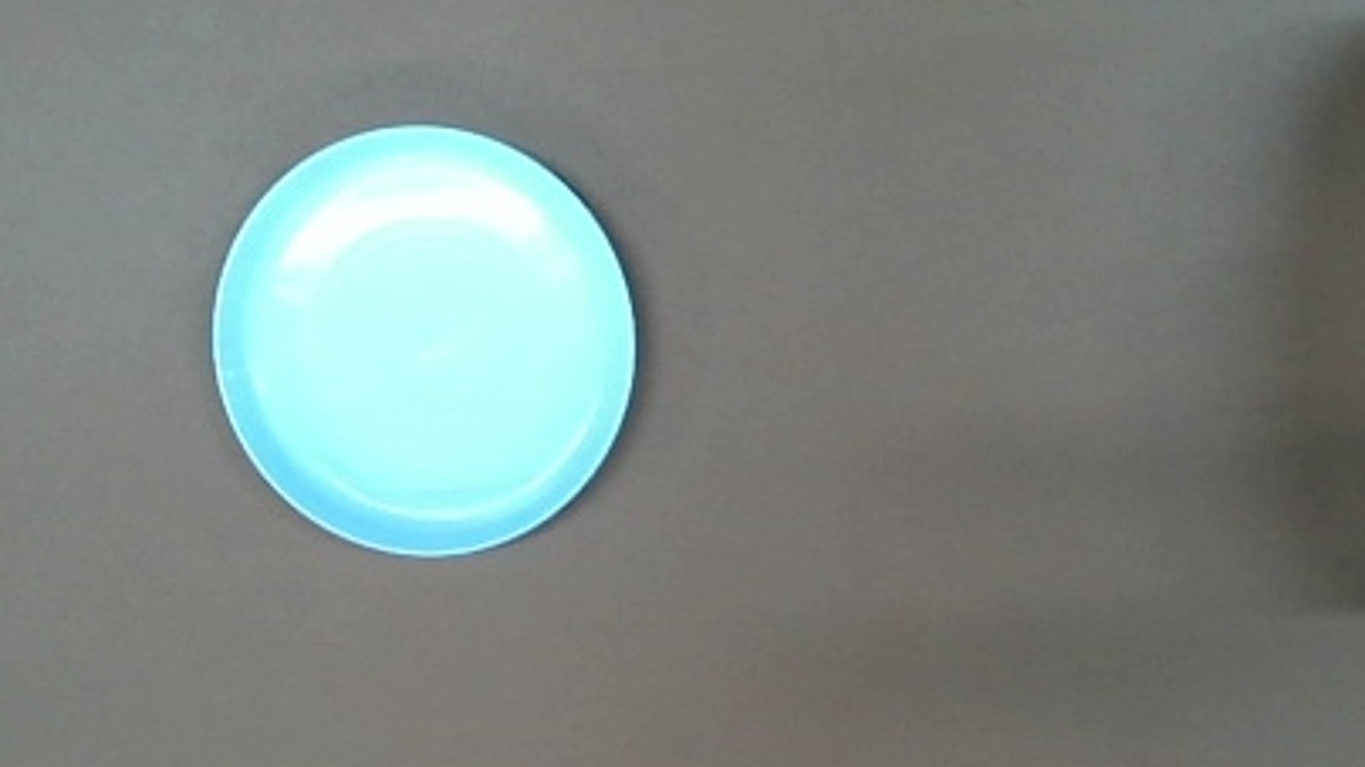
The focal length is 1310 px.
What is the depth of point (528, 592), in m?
0.606
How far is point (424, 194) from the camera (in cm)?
56.9
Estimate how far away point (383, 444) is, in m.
0.591
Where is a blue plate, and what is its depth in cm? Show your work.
Position in the image: (427, 339)
Endpoints: (425, 126), (425, 555)
Span in the image = 555 - 126 = 429 px
Actual span ~ 18.7 cm
Depth = focal length * actual span / span in the image = 1310 * 18.7 / 429 = 57.1 cm
